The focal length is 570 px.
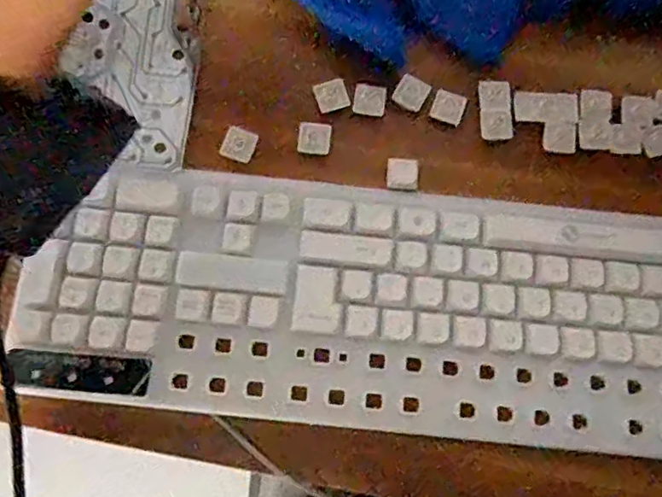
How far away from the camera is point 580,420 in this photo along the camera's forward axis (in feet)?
0.949

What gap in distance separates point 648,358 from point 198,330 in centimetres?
23.4

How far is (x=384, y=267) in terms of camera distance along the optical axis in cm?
30.5

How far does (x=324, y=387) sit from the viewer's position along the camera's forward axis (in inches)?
11.42

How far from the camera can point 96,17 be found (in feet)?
1.082

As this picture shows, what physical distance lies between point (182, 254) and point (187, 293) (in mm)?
21

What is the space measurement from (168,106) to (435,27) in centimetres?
16.1

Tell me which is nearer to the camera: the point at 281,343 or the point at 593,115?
the point at 281,343

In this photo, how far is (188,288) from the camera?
0.300m

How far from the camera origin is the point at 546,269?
30.7cm

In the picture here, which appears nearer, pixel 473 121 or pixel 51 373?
pixel 51 373

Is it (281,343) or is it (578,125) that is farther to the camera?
(578,125)

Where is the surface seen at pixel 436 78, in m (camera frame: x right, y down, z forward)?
(0.061, -0.099, 0.334)

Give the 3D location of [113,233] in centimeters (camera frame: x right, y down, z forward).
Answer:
(-11.6, -0.8, 30.5)

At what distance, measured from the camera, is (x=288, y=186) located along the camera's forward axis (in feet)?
1.034

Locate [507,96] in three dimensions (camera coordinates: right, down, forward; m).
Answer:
(0.102, -0.088, 0.331)

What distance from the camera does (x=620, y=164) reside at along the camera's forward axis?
12.95 inches

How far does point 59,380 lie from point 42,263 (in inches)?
2.39

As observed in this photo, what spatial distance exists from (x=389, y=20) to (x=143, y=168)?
16.5 centimetres

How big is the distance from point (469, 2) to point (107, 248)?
9.71 inches

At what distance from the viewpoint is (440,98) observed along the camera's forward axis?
33.3 cm
